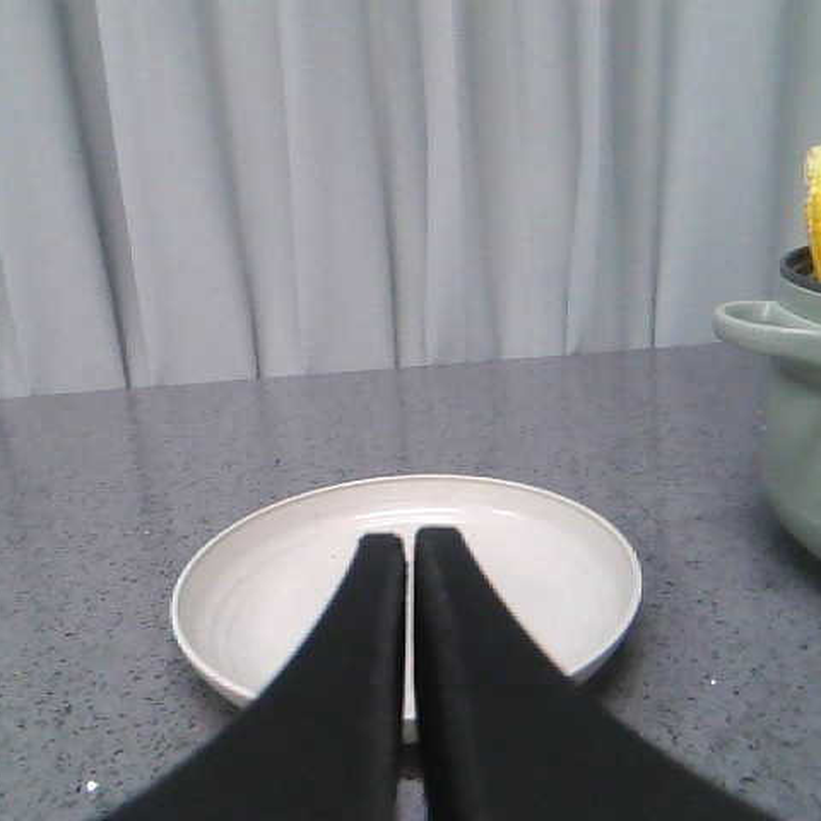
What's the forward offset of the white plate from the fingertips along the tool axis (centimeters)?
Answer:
22.1
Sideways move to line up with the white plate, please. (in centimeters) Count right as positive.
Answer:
-6.4
